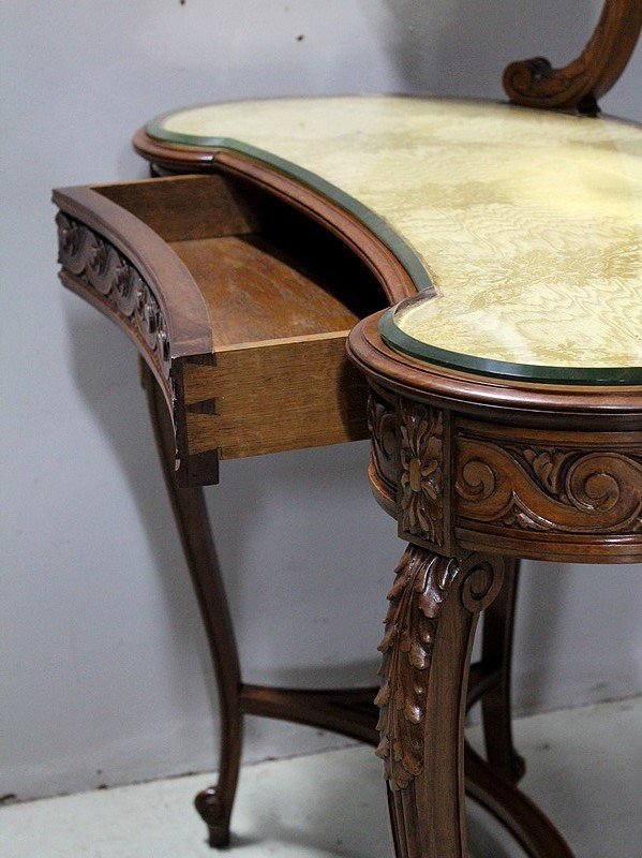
The estimated depth of the open drawer from the camera is 165 cm.
